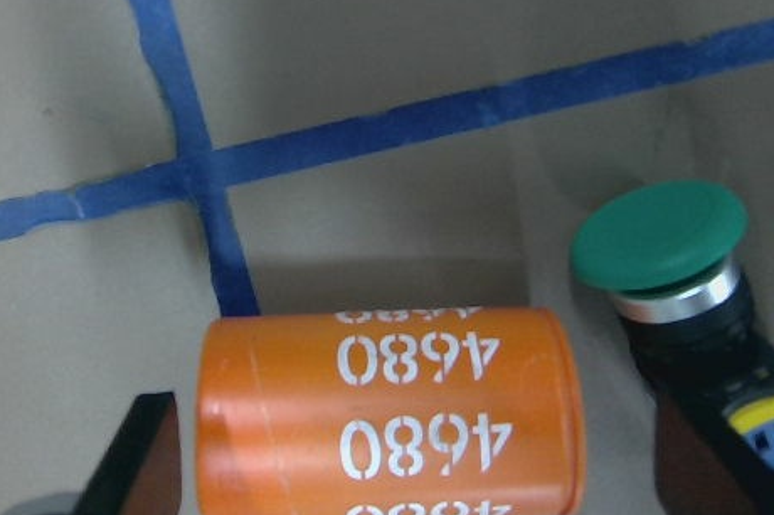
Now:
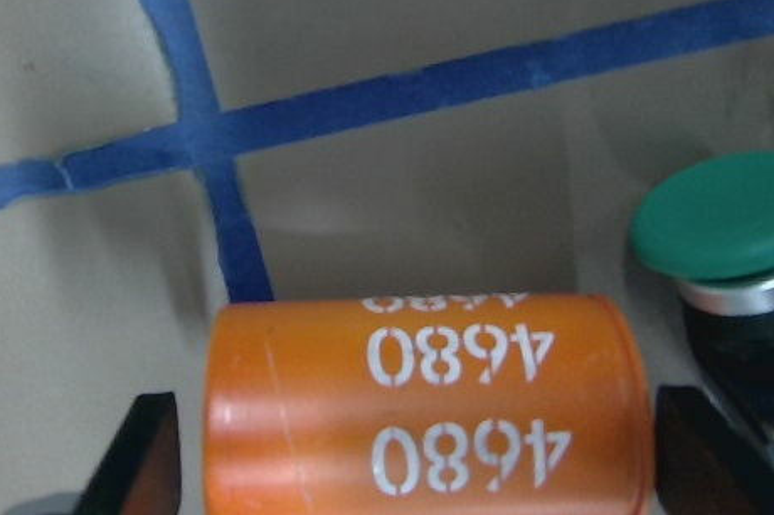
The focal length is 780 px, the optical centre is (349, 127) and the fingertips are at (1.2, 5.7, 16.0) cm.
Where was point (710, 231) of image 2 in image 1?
[634, 249]
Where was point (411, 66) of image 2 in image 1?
[378, 109]
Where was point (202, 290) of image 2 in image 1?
[197, 307]
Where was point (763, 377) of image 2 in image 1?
[685, 378]
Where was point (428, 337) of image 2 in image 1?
[390, 343]
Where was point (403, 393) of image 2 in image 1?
[367, 391]
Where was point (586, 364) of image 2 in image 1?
[526, 365]
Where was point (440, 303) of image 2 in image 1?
[403, 315]
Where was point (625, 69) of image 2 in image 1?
[563, 110]
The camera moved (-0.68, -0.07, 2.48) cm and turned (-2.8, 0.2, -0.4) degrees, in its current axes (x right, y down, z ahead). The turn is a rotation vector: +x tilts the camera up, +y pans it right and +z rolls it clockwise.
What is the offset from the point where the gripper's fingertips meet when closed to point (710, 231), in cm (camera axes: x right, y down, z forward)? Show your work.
Same point in image 1: (634, 249)
Lens distortion: small
Without the rotation = (634, 249) rotated by (2.8, -0.2, 0.4) degrees = (628, 212)
Parallax in x = 628 - 710 = -82 px
Pixels from centre = 628 - 349 = 279 px
Depth = (focal length * move right - pixels from centre * move ahead) / parallax = (780 * (-0.68) - 279 * 2.48) / (-82) = (-530.4 - 691.92) / (-82) = -1222.32 / (-82) = 14.9 cm
Right of the camera = (x - centre x) * depth / focal length = (710 - 349) * 14.9 / 780 = 6.9 cm
Down from the camera = (y - centre y) * depth / focal length = (231 - 127) * 14.9 / 780 = 2.0 cm
From the fingertips = (right, down, depth) - fingertips = (6.9, 2.0, 14.9) - (1.2, 5.7, 16.0) = (5.7, -3.7, -1.1) cm
Between the fingers? no
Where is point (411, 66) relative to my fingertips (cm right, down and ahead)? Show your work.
Same point in image 1: (378, 109)
Lens distortion: small
Without the rotation = (378, 109) rotated by (2.8, -0.2, 0.4) degrees = (376, 71)
Parallax in x = 376 - 411 = -35 px
Pixels from centre = 376 - 349 = 27 px
Depth = (focal length * move right - pixels from centre * move ahead) / parallax = (780 * (-0.68) - 27 * 2.48) / (-35) = (-530.4 - 66.96) / (-35) = -597.36 / (-35) = 17.1 cm
Right of the camera = (x - centre x) * depth / focal length = (411 - 349) * 17.1 / 780 = 1.4 cm
Down from the camera = (y - centre y) * depth / focal length = (66 - 127) * 17.1 / 780 = -1.3 cm
From the fingertips = (right, down, depth) - fingertips = (1.4, -1.3, 17.1) - (1.2, 5.7, 16.0) = (0.2, -7.0, 1.1) cm
Between the fingers? no
